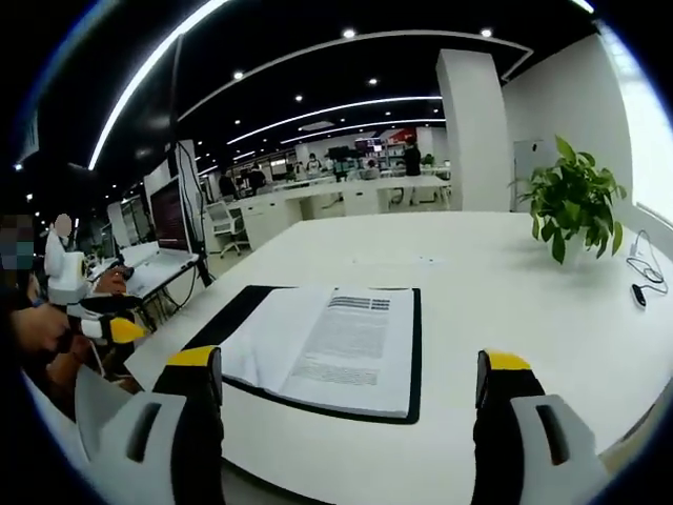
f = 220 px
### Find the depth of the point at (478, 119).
~1.949 metres

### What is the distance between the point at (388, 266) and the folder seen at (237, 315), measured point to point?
~0.424 metres

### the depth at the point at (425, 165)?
~4.859 metres

